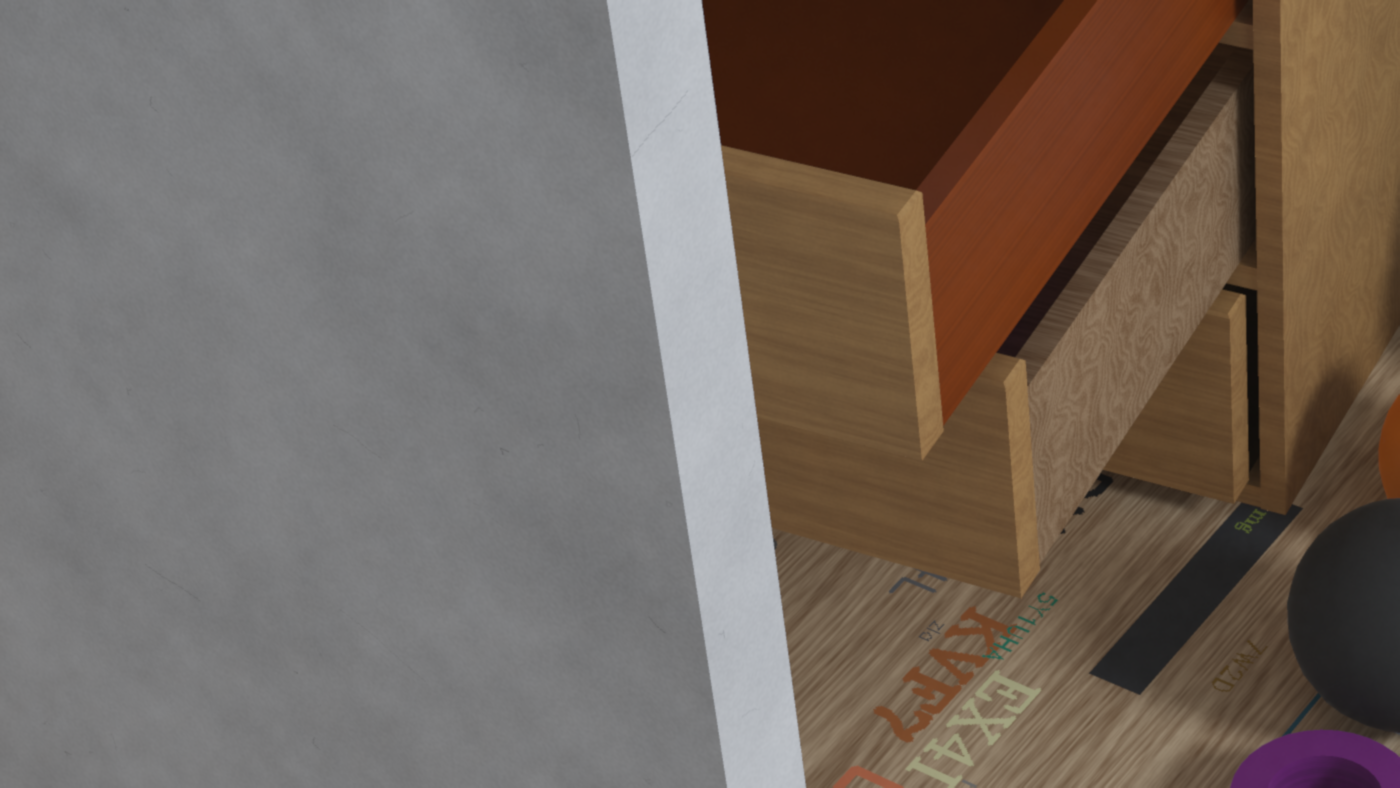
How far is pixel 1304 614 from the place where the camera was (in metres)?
1.008

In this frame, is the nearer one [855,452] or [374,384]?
[374,384]

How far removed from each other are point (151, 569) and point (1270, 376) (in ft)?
1.550

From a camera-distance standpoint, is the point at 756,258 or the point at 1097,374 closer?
the point at 756,258

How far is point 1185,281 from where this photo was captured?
40.01 inches

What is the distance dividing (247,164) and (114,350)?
0.253ft

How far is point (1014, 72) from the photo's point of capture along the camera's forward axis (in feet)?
2.904

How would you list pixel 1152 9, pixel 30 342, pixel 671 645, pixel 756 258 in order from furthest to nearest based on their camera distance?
1. pixel 1152 9
2. pixel 756 258
3. pixel 30 342
4. pixel 671 645

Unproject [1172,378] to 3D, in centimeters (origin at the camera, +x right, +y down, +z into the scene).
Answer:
(14.2, -0.5, 107.9)

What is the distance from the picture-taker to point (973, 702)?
41.76 inches

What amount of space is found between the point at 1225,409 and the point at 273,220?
534 millimetres

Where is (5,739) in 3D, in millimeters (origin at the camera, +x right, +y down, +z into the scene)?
(-152, 75, 783)

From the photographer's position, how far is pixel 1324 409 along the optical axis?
1.118m

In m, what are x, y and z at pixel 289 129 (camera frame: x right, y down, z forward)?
(-0.066, -0.043, 0.577)

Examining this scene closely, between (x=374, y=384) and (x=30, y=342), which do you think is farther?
(x=30, y=342)

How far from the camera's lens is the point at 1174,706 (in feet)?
3.445

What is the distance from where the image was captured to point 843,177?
83.7 cm

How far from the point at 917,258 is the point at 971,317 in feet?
0.158

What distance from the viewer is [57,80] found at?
2.008 feet

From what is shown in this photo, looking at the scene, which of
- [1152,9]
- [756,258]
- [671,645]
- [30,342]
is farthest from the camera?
[1152,9]

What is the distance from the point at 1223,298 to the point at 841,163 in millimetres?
154

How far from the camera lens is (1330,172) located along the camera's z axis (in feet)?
3.495

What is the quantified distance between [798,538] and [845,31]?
18.6 cm
